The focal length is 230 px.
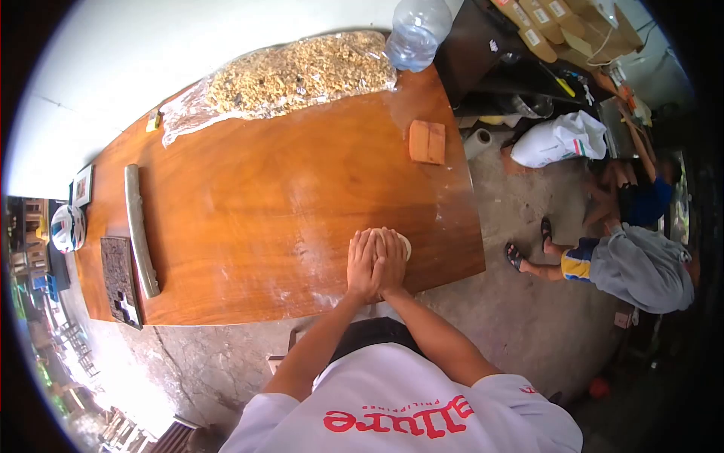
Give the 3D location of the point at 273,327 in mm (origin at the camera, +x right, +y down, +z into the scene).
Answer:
(-618, 717, 1432)

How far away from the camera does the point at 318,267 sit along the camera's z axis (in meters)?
0.65

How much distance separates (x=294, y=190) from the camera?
0.65m

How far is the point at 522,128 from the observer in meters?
1.31

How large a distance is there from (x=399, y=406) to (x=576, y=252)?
1357 mm

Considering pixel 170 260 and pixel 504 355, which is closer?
pixel 170 260

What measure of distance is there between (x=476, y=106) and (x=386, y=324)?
110.2 cm

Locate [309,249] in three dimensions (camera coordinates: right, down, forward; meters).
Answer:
(-0.148, 0.071, 0.645)

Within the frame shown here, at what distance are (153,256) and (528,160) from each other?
222.1cm

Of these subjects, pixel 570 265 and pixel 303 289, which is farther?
pixel 570 265

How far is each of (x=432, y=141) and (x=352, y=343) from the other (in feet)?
1.93

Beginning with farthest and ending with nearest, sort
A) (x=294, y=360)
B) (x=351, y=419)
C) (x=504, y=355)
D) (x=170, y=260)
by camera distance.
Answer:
1. (x=504, y=355)
2. (x=170, y=260)
3. (x=294, y=360)
4. (x=351, y=419)

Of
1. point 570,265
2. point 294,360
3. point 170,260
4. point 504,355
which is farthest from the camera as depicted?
point 504,355

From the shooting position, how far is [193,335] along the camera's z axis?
4.671ft

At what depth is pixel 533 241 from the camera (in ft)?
4.81

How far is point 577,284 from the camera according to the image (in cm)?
149.8

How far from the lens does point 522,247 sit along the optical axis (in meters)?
1.45

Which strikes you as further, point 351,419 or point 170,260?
point 170,260

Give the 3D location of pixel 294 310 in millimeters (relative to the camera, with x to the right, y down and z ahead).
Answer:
(-201, 258, 645)

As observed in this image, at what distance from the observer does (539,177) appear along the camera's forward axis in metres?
1.47

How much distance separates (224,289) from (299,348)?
1.308 feet

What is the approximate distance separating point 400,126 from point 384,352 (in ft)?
1.99

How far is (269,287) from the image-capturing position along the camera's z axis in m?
0.64
